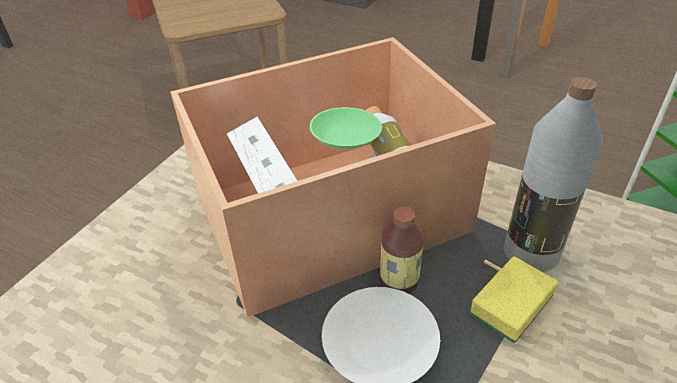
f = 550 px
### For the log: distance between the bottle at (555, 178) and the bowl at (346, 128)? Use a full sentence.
The distance of the bottle at (555, 178) from the bowl at (346, 128) is about 333mm.

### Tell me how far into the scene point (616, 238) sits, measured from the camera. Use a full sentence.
From the lens, point (616, 238) is about 907mm away.

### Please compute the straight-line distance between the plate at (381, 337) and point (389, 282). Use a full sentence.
distance from the plate at (381, 337) to point (389, 282) is roughly 86mm

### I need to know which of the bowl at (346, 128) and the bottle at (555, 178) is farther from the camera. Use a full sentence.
Comparing how far the bowl at (346, 128) and the bottle at (555, 178) are from the camera, the farther is the bowl.

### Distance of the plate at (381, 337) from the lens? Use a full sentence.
Measured from the camera, the plate at (381, 337) is 773mm away.

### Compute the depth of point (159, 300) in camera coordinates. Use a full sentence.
In this image, the depth of point (159, 300) is roughly 839mm.

